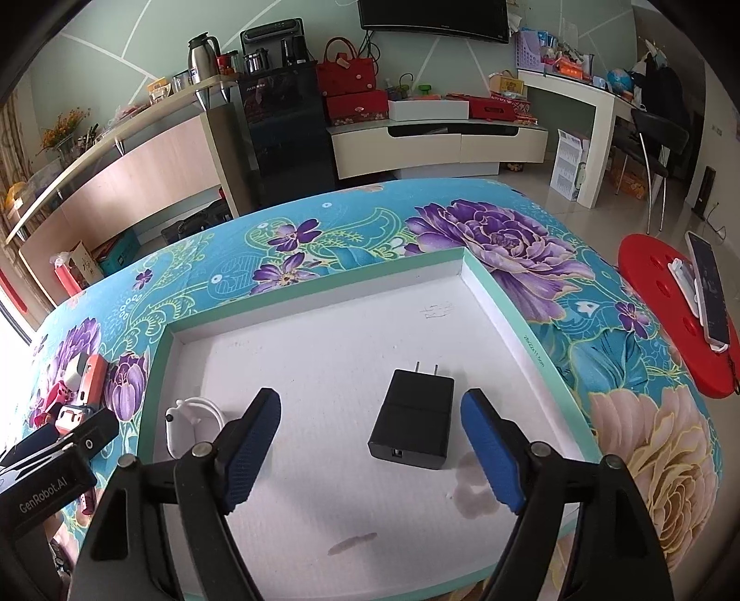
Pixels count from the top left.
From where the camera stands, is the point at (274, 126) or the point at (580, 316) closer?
point at (580, 316)

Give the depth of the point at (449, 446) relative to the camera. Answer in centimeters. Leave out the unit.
16.0

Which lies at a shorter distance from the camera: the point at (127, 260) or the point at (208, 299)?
point at (208, 299)

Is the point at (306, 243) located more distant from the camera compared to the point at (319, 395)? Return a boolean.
true

